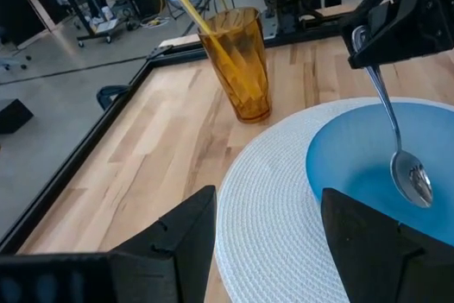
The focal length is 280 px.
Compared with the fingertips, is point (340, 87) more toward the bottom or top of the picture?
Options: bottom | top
top
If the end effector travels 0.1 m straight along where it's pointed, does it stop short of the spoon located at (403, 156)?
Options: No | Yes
Yes
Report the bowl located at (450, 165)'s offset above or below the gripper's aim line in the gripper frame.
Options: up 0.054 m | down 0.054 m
down 0.054 m
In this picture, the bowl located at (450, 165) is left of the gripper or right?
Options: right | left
right
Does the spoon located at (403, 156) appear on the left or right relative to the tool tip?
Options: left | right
right
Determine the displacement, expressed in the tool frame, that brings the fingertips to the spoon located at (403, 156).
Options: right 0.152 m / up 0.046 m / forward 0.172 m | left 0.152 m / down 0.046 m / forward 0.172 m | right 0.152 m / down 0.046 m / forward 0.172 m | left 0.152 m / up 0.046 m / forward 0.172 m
right 0.152 m / down 0.046 m / forward 0.172 m
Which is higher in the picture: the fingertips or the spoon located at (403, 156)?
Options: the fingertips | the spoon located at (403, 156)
the spoon located at (403, 156)
